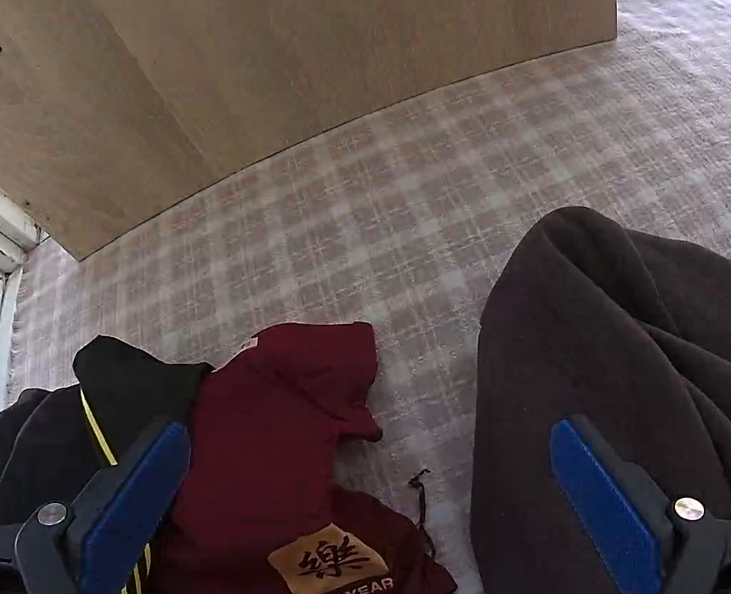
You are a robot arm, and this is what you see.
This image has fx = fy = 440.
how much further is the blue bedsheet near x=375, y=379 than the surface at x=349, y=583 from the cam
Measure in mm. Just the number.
Not visible
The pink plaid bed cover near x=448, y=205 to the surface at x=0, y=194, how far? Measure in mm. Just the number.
454
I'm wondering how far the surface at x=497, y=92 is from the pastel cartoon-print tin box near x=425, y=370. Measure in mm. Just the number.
Not in this picture
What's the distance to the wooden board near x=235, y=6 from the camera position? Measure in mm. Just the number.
225
